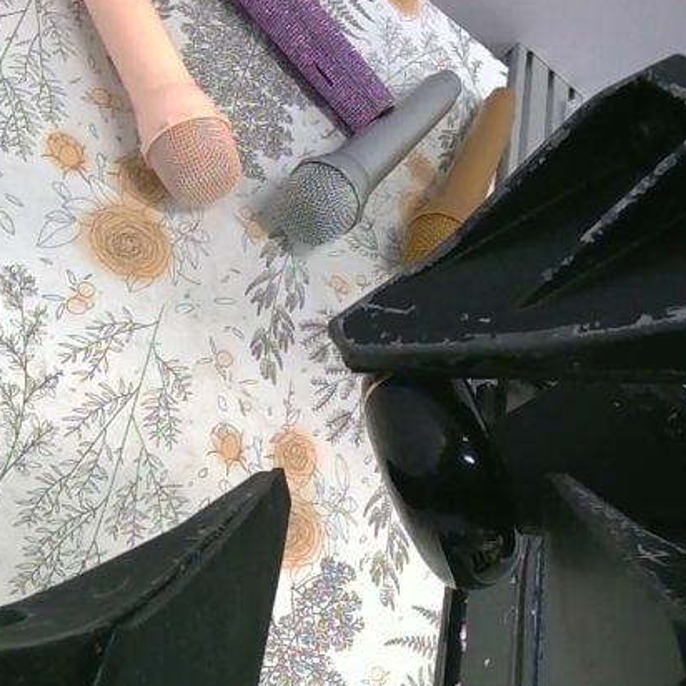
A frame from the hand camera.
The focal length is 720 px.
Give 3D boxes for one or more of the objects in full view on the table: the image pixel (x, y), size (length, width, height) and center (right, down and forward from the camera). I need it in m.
- gray microphone: [325, 197]; [0.219, 0.044, 0.048]; [0.026, -0.135, 0.497] m

